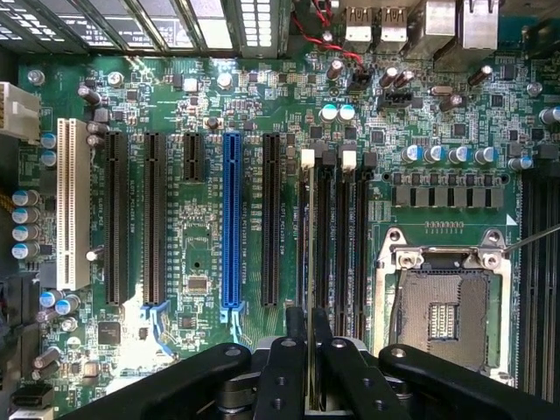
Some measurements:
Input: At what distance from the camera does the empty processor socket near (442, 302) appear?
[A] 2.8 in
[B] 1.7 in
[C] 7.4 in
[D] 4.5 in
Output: C
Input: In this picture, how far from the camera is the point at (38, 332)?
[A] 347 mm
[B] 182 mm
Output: B
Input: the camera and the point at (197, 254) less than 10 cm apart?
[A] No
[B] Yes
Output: A
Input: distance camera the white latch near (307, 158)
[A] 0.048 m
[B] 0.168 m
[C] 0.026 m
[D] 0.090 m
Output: B
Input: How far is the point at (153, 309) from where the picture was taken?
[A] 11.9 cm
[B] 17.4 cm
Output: B
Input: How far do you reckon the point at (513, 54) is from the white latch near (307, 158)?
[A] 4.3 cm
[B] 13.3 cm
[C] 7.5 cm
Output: B
